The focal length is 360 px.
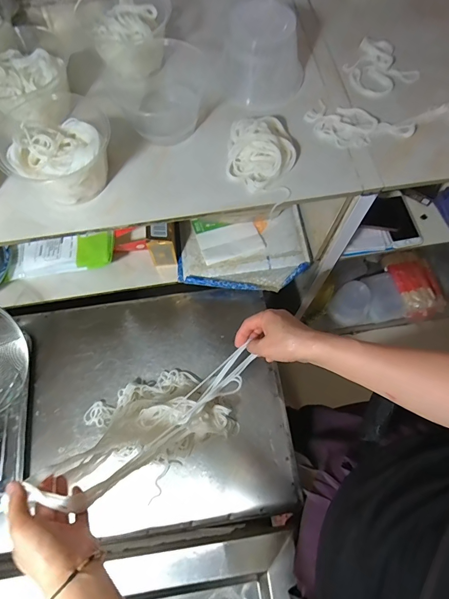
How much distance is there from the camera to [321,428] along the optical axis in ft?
2.08

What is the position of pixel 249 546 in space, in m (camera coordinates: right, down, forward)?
(0.034, 0.337, 0.487)

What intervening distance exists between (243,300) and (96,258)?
0.947ft

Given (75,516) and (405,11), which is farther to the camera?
(405,11)

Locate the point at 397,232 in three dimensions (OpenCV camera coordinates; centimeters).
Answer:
(35.0, -13.6, 72.1)

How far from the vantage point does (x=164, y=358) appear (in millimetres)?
663

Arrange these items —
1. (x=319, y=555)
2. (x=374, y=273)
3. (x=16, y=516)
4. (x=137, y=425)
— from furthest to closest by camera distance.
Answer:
(x=374, y=273), (x=137, y=425), (x=319, y=555), (x=16, y=516)

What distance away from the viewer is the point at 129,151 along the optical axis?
0.54 meters

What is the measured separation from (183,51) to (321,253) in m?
0.40

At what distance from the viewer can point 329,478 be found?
0.44 meters

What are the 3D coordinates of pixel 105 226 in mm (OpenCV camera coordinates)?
(-164, -100, 489)

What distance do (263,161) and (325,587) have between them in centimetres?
50.9

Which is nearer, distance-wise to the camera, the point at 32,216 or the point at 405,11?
the point at 32,216

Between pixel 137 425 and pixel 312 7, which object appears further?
pixel 312 7

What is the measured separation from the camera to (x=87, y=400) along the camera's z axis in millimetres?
639

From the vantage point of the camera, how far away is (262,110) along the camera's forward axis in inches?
22.33

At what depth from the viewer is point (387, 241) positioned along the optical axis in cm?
71.9

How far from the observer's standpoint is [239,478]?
1.968 feet

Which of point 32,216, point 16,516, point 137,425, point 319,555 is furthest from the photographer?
point 137,425

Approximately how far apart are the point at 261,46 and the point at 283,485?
671mm

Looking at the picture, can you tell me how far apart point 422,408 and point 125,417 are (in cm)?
42.8

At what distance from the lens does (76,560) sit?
1.051ft

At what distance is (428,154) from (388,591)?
1.696 feet
